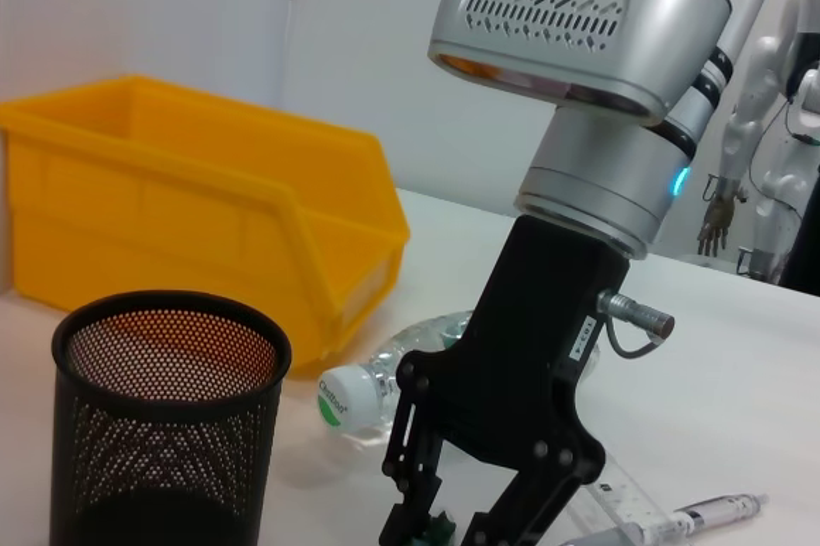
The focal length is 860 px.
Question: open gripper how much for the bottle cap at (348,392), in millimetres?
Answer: 30 millimetres

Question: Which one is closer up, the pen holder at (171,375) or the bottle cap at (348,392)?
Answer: The pen holder

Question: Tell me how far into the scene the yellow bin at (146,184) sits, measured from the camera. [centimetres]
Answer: 45.6 centimetres

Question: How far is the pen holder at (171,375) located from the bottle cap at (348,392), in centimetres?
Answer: 9.5 centimetres

